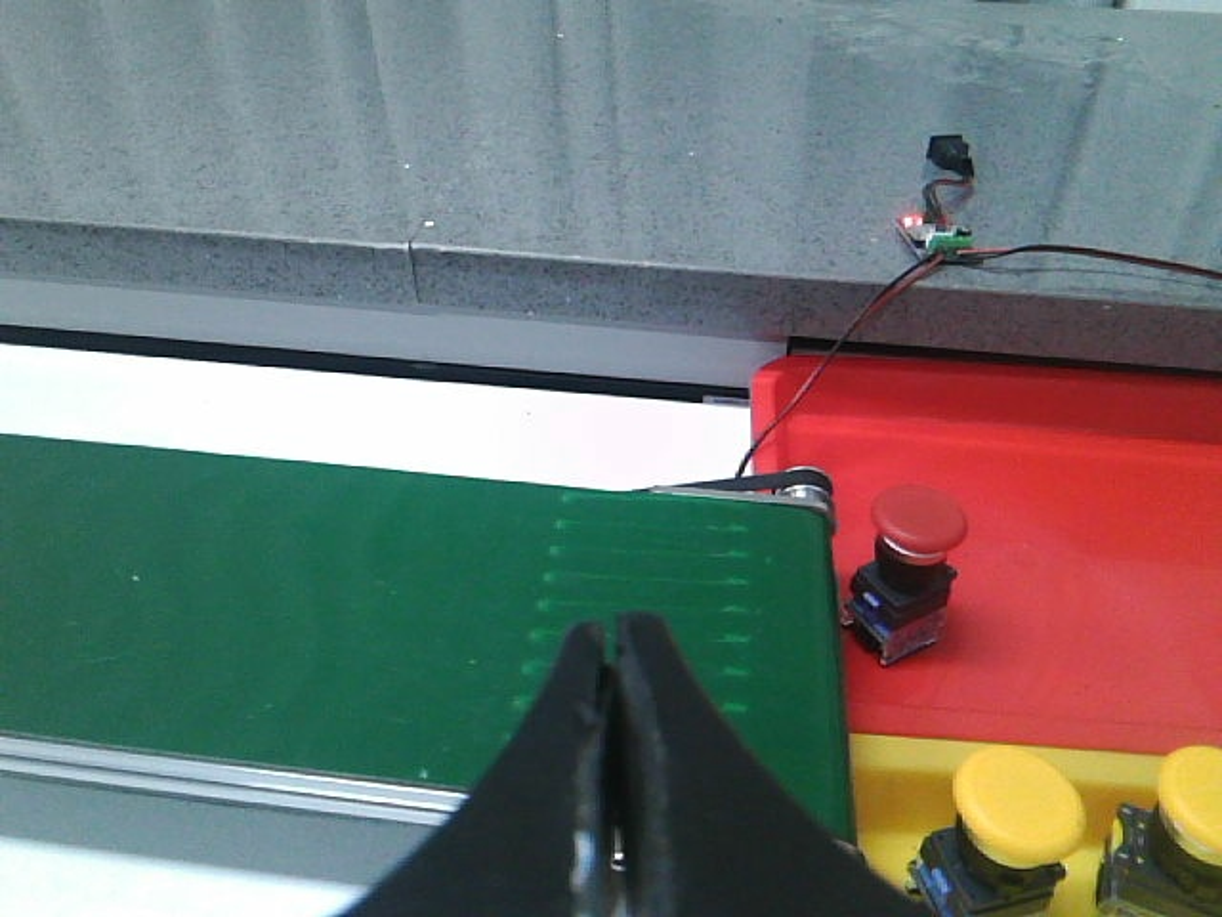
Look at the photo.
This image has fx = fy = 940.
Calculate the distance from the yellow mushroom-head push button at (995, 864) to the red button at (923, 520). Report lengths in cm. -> 13.5
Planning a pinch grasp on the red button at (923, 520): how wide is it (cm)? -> 3.6
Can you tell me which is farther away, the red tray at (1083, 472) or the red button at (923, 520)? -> red tray
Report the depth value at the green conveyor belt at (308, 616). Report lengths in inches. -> 13.9
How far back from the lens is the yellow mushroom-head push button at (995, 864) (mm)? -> 288
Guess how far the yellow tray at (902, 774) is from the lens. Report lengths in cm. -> 34.9
